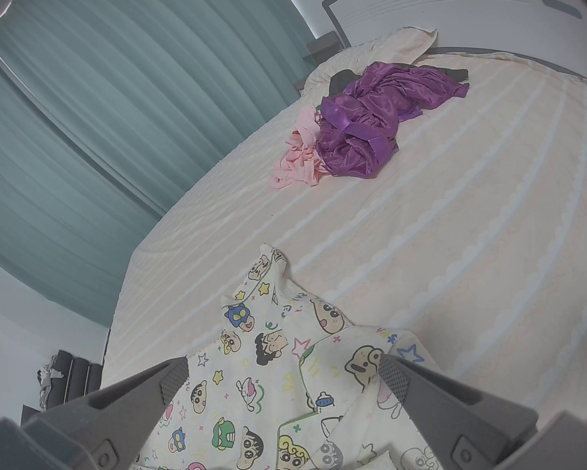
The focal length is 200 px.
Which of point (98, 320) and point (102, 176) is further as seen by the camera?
point (98, 320)

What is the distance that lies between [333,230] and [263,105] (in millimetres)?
1435

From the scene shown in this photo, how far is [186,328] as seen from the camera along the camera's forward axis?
363 millimetres

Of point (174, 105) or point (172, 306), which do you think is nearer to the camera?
point (172, 306)

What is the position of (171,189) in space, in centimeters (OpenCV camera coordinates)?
(-89.8, -35.9, 134.6)

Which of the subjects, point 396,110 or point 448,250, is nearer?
point 448,250

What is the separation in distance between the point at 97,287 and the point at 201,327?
80.96 inches

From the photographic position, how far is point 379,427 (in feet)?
0.421

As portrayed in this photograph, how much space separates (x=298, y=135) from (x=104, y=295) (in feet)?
7.590

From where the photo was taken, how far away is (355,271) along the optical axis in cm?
25.9

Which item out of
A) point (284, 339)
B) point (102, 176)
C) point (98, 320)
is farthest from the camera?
point (98, 320)

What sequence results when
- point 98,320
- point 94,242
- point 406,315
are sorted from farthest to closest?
point 98,320 → point 94,242 → point 406,315

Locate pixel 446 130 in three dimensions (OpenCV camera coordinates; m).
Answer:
(0.306, -0.215, 0.330)

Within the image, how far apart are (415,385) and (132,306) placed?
0.904m

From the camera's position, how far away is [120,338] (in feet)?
1.737

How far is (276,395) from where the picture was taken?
192mm

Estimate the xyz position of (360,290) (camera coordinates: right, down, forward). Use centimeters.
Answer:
(8.4, 6.7, 23.9)

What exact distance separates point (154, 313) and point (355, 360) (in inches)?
22.50

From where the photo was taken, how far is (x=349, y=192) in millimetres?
361

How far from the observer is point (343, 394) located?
0.156 metres

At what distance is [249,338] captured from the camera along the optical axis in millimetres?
266

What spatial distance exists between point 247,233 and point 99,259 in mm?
1837

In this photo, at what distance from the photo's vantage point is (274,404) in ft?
0.604
